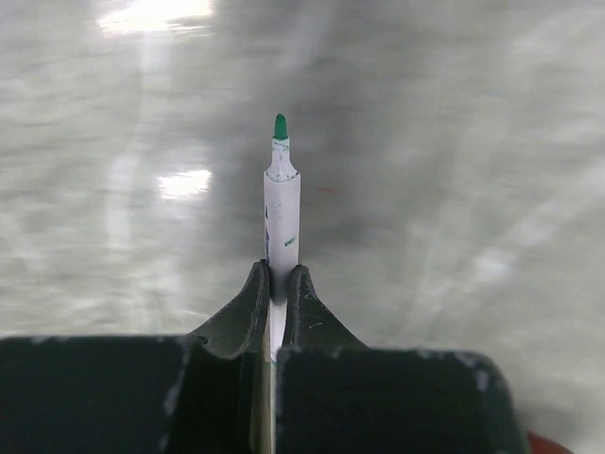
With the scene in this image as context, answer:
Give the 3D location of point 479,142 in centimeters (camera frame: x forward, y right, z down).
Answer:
(14.8, 7.2, -3.5)

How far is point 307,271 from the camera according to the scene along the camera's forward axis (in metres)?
0.138

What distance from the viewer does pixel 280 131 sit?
11.8 cm

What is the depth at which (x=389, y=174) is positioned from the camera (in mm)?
151

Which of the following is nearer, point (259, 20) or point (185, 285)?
point (259, 20)

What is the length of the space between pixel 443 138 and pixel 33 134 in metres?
0.152

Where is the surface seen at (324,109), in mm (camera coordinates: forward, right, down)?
(136, 9, -44)

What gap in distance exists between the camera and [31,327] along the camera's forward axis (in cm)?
17.0

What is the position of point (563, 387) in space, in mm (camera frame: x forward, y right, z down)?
(236, 169, 102)

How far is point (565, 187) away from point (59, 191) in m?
0.212

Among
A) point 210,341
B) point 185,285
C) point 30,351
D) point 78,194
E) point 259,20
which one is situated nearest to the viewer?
point 30,351

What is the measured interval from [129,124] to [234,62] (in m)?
0.043

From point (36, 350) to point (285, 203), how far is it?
9.6 centimetres

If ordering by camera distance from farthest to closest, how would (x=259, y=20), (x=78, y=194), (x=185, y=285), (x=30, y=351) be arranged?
(x=185, y=285) → (x=78, y=194) → (x=259, y=20) → (x=30, y=351)

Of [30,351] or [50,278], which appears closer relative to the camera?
[30,351]

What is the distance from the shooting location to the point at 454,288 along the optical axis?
0.185 metres

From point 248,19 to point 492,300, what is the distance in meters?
0.173

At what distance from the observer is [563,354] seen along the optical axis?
22.0 cm

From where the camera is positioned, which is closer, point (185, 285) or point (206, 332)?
point (206, 332)

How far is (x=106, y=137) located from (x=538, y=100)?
0.537 feet

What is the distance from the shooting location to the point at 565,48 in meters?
0.134

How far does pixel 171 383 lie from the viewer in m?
0.037

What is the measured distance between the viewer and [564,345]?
0.216 meters
